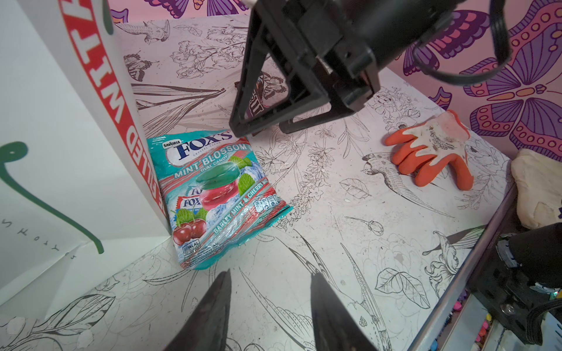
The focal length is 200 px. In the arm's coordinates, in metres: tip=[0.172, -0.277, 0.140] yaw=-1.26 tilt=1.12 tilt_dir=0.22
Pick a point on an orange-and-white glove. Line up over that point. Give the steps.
Orange-and-white glove: at (432, 149)
Spot straight below the gripper: (246, 306)
Gap right in the image ≈ 0.315 m
Gap up in the image ≈ 0.225 m
Image right, in the arm's axes = (cos(yaw), sin(yaw)) = (cos(-1.26), sin(-1.26)) = (0.306, -0.952)
Image up, in the arm's axes = (-sin(yaw), cos(yaw)) = (0.952, 0.306)
Move = gap right * image right + gap up * image up = 0.315 * (0.306, -0.952) + 0.225 * (0.952, 0.306) = (0.311, -0.231) m
New position = tip + move = (0.172, -0.277) + (0.311, -0.231) = (0.483, -0.508) m
Length of the move = sqrt(0.311^2 + (-0.231)^2) = 0.387 m
Lined up already (within 0.02 m)? 0.387 >= 0.02, so no
